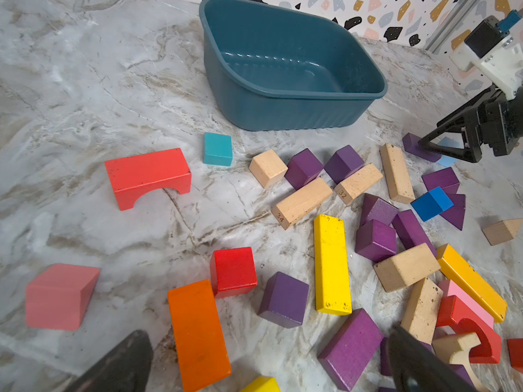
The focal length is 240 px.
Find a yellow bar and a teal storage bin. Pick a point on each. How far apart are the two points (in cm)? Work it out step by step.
Yellow bar: pixel (331, 262), depth ≈ 22.2 cm
Teal storage bin: pixel (283, 111), depth ≈ 26.4 cm
Gap across the image ≈ 15.4 cm
Depth gap = 26.4 - 22.2 = 4.2 cm
Distance = sqrt(gap across the image^2 + depth gap^2) = sqrt(15.4^2 + 4.2^2) = 16.0 cm
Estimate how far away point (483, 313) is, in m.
0.254
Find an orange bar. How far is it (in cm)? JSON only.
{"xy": [197, 333], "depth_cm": 15.2}
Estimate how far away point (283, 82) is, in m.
0.348
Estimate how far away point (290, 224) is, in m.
0.231
